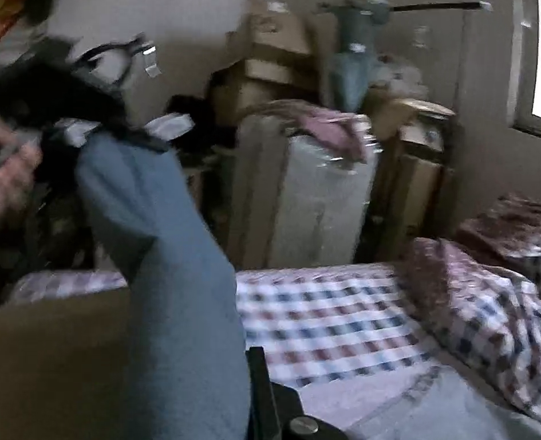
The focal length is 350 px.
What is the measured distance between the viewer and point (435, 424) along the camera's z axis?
354 millimetres

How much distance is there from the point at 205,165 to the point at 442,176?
94.1cm

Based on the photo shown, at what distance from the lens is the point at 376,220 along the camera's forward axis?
129.1cm

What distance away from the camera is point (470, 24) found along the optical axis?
1.103m

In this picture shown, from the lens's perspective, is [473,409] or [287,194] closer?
[473,409]

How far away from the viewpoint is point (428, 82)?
4.280 ft

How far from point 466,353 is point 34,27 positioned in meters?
1.917

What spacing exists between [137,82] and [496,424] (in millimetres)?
1747

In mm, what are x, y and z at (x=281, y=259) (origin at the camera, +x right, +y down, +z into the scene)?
(35, 126, 1131)

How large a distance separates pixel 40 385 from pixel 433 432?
0.448 m

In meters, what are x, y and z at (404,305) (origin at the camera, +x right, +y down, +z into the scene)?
(0.269, 0.161, 0.647)

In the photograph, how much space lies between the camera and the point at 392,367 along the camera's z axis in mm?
465

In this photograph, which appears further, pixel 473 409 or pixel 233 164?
pixel 233 164

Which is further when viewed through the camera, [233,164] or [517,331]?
[233,164]

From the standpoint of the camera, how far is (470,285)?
581 millimetres

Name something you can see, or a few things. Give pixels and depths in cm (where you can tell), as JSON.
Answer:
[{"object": "blue-grey garment", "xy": [176, 327]}, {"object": "wrapped tall case", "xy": [319, 196], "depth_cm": 110.0}, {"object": "bed", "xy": [324, 322], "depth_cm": 54.5}]

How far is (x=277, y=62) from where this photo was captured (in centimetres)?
133.5

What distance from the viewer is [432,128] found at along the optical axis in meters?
1.202
